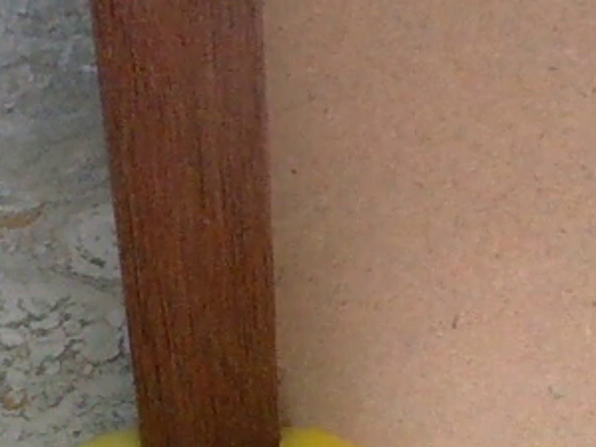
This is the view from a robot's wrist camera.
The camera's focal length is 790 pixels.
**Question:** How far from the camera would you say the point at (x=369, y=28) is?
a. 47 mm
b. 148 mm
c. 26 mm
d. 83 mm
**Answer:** d

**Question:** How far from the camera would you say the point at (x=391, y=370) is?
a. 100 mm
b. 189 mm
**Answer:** a

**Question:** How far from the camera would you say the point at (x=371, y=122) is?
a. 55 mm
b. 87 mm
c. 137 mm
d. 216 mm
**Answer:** b

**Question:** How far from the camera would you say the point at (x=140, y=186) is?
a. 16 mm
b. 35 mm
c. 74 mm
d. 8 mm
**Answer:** c

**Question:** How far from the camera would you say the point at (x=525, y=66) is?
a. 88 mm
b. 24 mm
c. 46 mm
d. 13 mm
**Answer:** a

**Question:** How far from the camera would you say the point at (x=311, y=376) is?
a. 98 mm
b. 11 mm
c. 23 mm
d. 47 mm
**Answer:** a

